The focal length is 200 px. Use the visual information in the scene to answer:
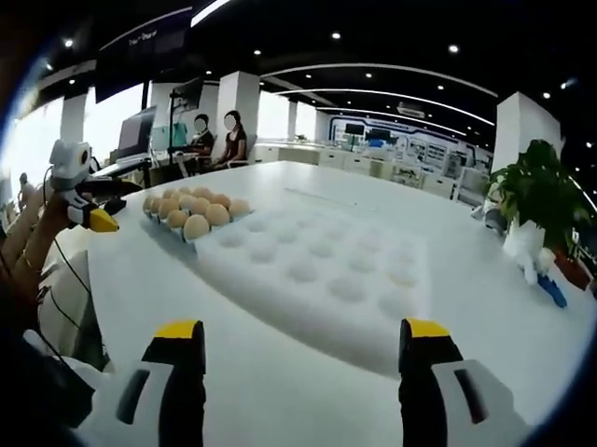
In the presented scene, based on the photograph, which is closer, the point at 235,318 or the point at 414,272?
the point at 235,318

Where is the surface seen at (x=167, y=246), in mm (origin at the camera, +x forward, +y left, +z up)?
(273, 224, -25)

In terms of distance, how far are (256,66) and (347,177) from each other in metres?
4.602

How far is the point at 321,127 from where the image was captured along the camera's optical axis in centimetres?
583.7

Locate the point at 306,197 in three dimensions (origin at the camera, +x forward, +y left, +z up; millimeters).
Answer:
(564, -13, 96)

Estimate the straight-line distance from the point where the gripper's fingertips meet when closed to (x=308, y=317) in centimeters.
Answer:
5.0

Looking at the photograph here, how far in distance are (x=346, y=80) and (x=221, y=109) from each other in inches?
131.20

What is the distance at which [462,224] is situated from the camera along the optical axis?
0.499m

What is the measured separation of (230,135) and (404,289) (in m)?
2.619

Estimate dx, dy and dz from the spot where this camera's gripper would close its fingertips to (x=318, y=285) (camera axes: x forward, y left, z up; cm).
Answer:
(6.5, -0.5, 0.1)

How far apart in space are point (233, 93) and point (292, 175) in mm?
4309

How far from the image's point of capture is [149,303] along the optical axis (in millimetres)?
166

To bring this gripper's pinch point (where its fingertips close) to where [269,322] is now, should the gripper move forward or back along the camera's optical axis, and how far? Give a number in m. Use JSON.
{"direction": "forward", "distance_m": 0.049}

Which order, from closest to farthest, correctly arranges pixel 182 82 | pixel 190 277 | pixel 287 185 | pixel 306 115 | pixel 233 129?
pixel 190 277 < pixel 287 185 < pixel 233 129 < pixel 182 82 < pixel 306 115

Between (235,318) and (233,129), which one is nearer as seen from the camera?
(235,318)

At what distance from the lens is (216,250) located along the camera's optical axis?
0.750 feet

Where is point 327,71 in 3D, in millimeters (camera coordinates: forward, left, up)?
(3636, -637, 3943)

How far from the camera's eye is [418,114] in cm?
475.1

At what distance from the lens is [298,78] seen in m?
4.327

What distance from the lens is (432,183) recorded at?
2.231 meters

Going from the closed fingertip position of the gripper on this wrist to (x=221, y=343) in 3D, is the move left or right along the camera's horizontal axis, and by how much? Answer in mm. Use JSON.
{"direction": "left", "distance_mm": 84}

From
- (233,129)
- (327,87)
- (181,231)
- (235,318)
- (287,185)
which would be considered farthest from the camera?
(327,87)

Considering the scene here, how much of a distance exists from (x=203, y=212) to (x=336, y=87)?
6188mm

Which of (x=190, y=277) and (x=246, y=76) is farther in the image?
(x=246, y=76)

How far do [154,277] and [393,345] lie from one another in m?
0.289

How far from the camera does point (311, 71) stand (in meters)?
3.757

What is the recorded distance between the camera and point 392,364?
0.135 meters
